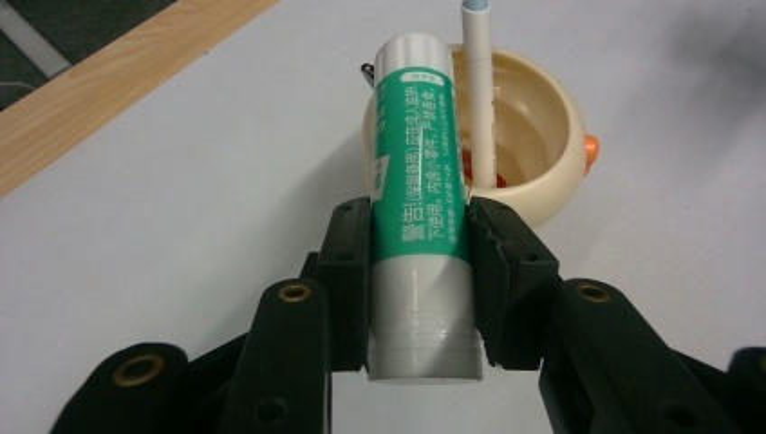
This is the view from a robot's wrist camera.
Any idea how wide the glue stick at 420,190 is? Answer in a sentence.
A grasp on the glue stick at 420,190 requires a jaw opening of about 0.023 metres.

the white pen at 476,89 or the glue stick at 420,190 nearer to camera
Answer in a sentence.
For the white pen at 476,89 versus the glue stick at 420,190, closer to the camera is the glue stick.

